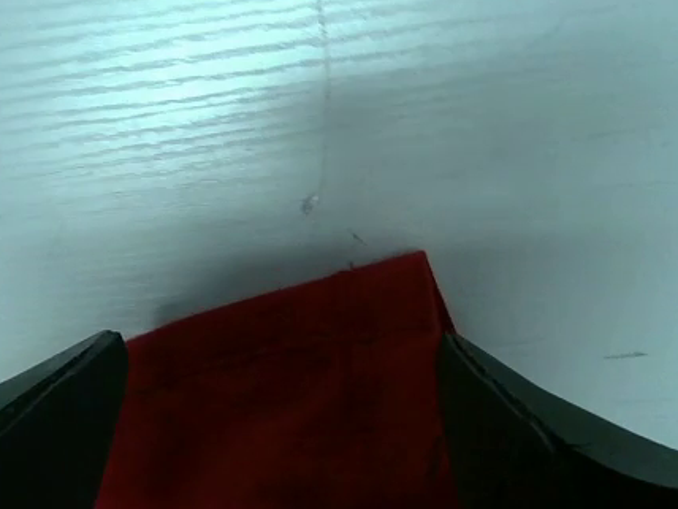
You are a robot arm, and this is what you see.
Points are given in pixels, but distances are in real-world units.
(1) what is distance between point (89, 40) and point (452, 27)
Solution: 8.7 centimetres
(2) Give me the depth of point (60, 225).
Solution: 15.7 centimetres
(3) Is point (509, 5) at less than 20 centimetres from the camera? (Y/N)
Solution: Y
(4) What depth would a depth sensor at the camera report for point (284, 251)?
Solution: 16.2 centimetres
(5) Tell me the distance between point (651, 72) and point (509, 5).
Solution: 3.9 centimetres
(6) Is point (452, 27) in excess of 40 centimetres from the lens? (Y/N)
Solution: N
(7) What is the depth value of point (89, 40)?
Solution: 14.8 centimetres
